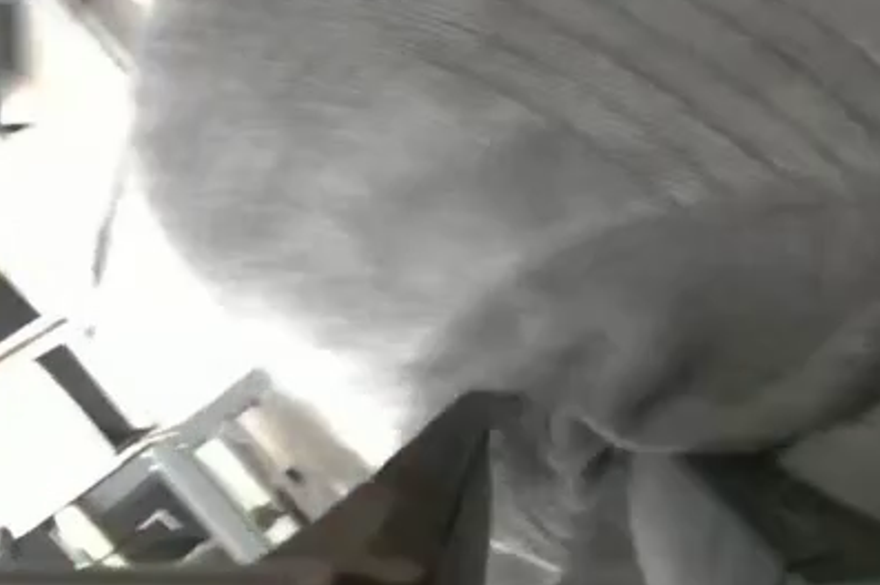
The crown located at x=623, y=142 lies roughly 2 inches from the fingertips.
